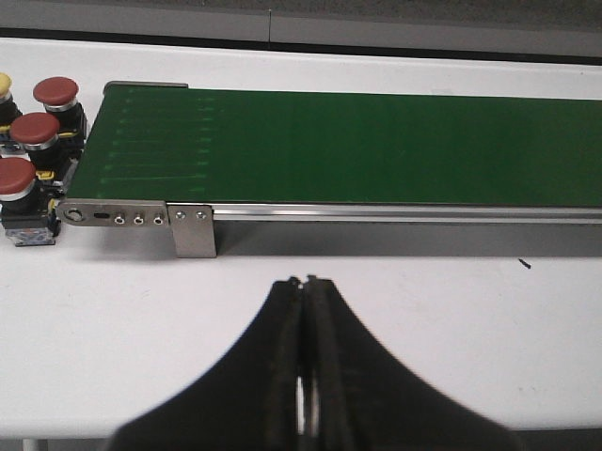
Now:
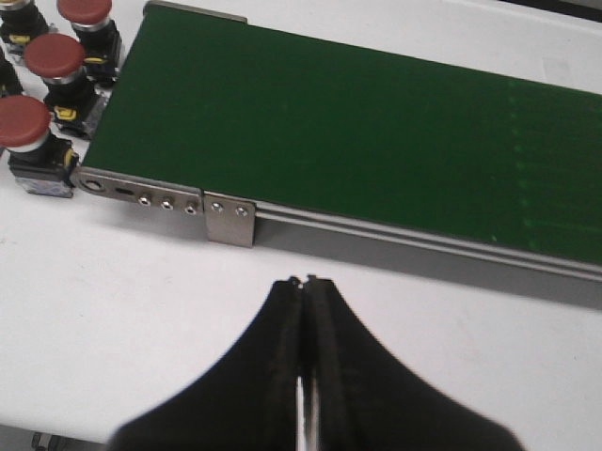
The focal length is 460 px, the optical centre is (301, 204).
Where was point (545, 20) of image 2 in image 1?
[427, 64]
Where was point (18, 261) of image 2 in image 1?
[12, 300]
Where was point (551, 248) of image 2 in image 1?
[449, 201]
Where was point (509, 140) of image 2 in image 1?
[404, 136]
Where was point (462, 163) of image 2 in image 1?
[370, 156]
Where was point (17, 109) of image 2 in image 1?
[3, 166]
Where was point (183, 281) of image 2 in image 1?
[161, 292]
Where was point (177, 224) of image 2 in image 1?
[149, 248]
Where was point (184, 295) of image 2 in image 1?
[163, 303]
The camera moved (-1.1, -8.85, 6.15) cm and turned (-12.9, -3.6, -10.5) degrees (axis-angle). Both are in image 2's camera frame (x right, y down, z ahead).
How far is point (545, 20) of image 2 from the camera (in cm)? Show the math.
Match in image 1: (427, 64)
Lens distortion: small
Corrected for the turn = (427, 64) rotated by (12.9, 3.6, 10.5) degrees = (509, -31)
Shift in y = -31 − 20 = -51 px
Pixels from centre = -31 − 204 = -235 px
Depth = (focal length × move down − pixels from centre × move ahead) ÷ shift = (460 × (-8.85) − (-235) × 6.15) ÷ (-51) = (-4071 − (-1445.25)) ÷ (-51) = -2625.75 ÷ (-51) = 51.5 cm
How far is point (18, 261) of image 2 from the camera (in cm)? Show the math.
Match in image 1: (12, 300)
Lens distortion: small
Corrected for the turn = (12, 300) rotated by (12.9, 3.6, 10.5) degrees = (50, 145)
Shift in y = 145 − 261 = -116 px
Pixels from centre = 145 − 204 = -59 px
Depth = (focal length × move down − pixels from centre × move ahead) ÷ shift = (460 × (-8.85) − (-59) × 6.15) ÷ (-116) = (-4071 − (-362.85)) ÷ (-116) = -3708.15 ÷ (-116) = 32.0 cm
